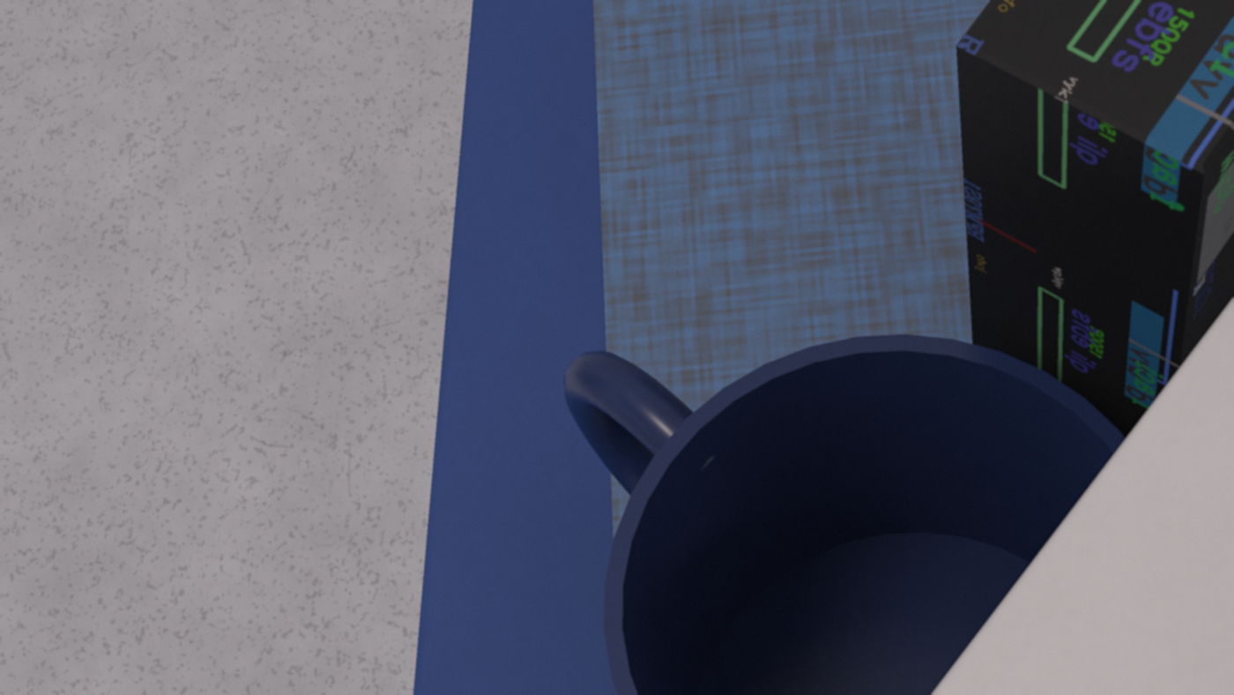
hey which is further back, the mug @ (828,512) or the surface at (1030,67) the mug @ (828,512)
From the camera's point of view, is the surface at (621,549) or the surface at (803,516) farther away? the surface at (803,516)
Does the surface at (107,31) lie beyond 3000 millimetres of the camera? no
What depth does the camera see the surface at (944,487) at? 450 millimetres
